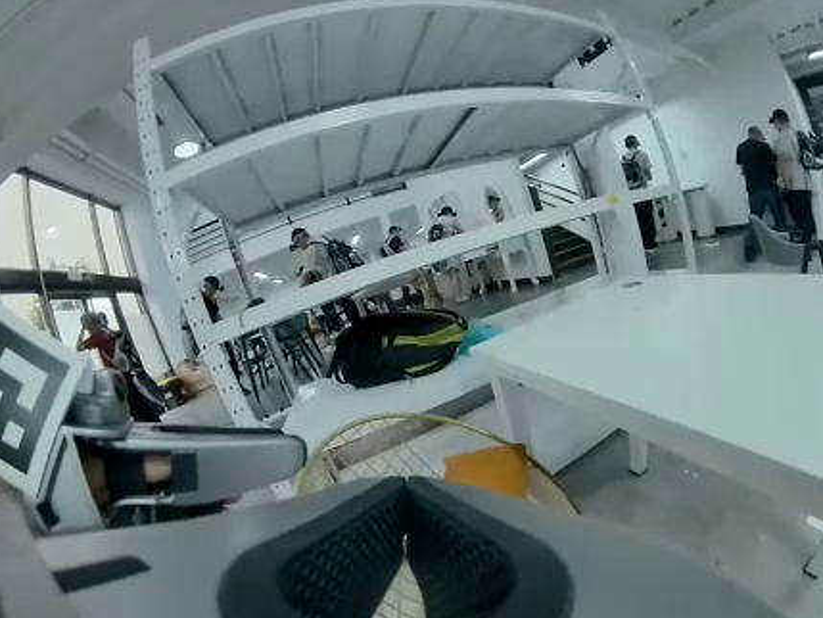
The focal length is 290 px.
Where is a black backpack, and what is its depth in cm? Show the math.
Location: (382, 348)
Edges: (334, 356), (463, 338)
Apparent size = √((463 - 334)² + (356 - 338)²) = 130 px
True size ≈ 42.2 cm
Depth = focal length · true size / apparent size = 290 · 42.2 / 130 = 94.1 cm
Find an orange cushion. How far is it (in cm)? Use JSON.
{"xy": [497, 469], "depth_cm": 55.3}
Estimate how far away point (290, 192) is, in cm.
102.8
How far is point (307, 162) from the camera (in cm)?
83.6
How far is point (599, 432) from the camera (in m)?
1.076
